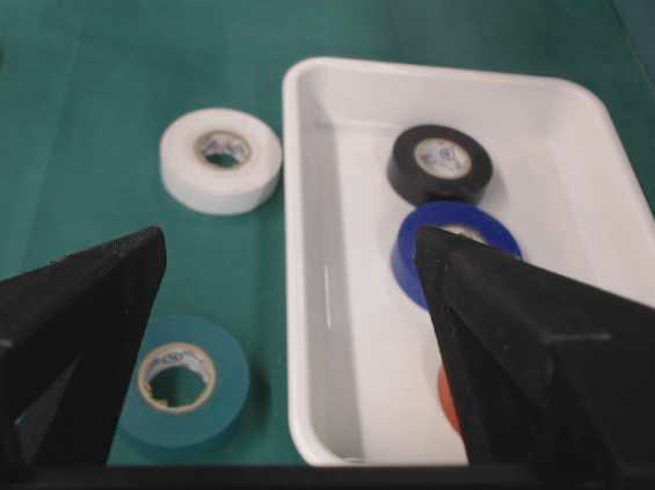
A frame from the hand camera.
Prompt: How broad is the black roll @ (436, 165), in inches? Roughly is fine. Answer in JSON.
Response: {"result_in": 3}

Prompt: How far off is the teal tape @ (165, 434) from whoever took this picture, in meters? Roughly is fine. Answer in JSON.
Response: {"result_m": 0.35}

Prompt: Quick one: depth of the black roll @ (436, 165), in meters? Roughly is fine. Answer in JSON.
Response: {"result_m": 0.49}

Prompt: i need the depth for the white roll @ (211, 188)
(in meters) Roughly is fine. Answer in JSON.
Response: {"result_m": 0.45}

